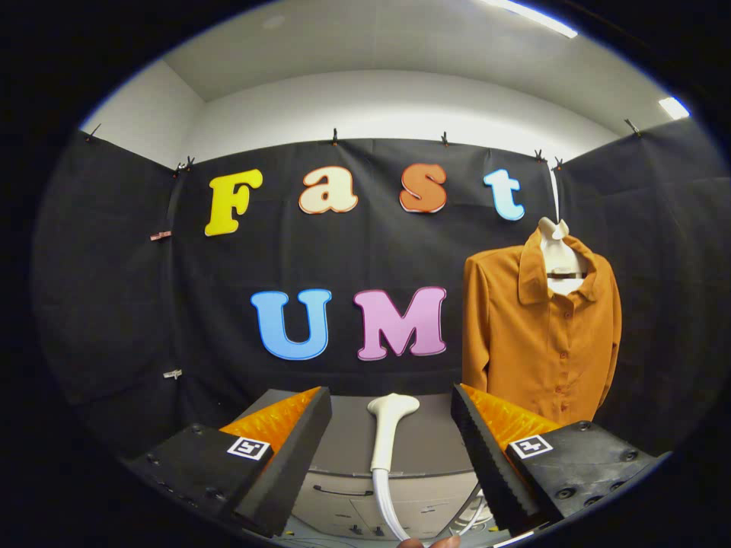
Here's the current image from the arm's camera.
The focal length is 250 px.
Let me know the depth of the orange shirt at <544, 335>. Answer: 0.382 metres
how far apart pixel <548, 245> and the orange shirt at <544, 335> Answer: 0.221 metres
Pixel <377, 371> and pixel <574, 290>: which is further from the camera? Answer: pixel <377, 371>
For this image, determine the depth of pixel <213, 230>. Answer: 0.884 metres
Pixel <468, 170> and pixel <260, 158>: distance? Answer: 0.940 metres
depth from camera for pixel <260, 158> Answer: 0.917 metres
